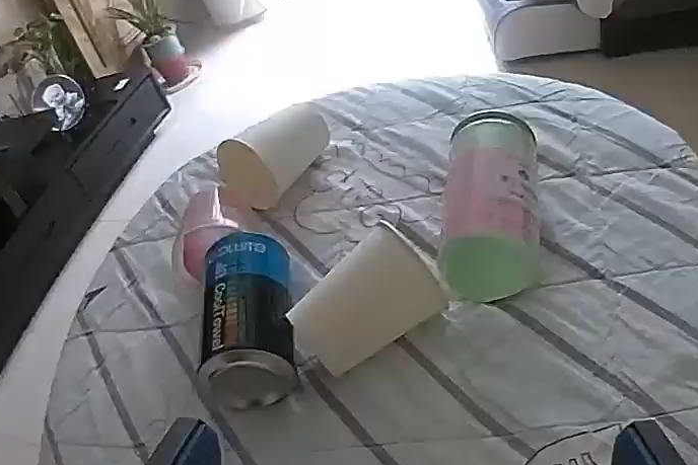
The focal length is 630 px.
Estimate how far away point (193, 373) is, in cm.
43.4
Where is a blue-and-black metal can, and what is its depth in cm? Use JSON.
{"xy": [247, 350], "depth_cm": 36.6}
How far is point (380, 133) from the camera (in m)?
0.58
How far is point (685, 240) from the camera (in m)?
0.42
